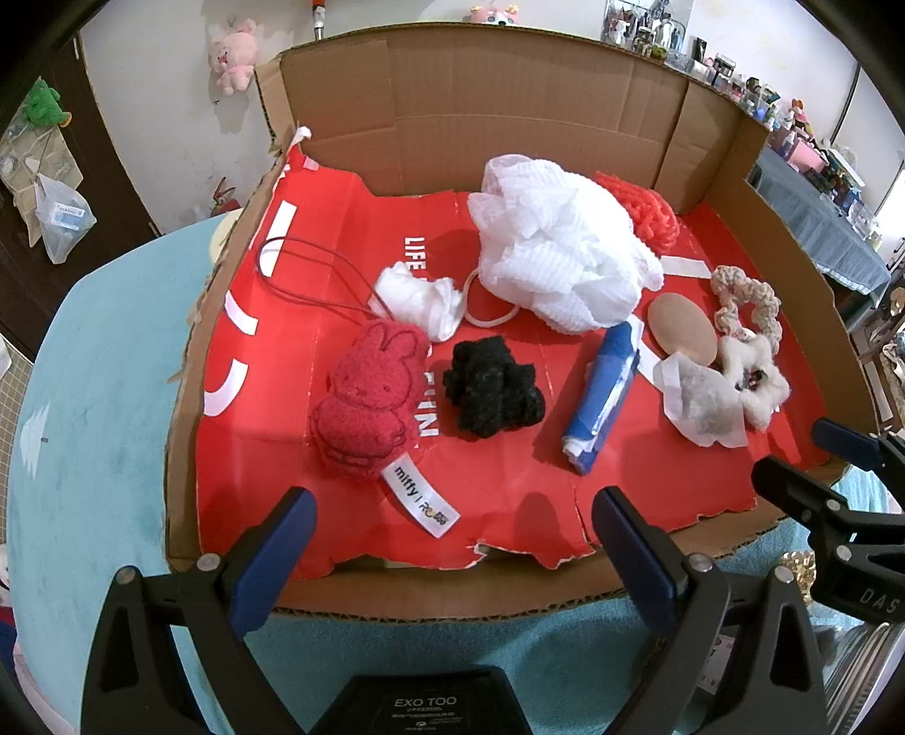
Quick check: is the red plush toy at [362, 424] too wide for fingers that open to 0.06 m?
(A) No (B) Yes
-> A
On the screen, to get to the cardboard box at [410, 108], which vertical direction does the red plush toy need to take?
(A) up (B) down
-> A
